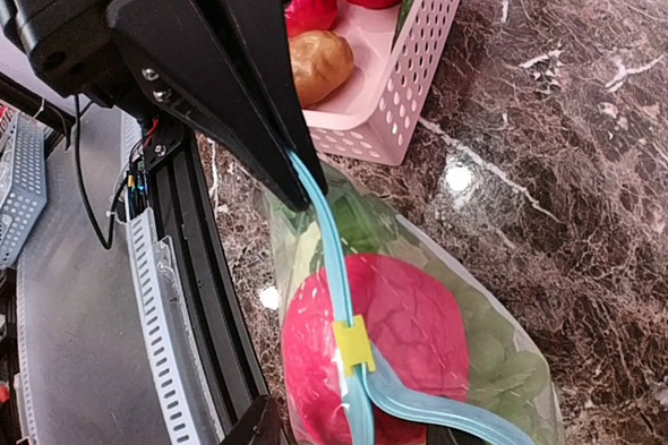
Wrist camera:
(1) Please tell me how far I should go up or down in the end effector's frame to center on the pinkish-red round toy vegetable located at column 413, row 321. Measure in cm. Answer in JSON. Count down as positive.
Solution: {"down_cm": -1.5}
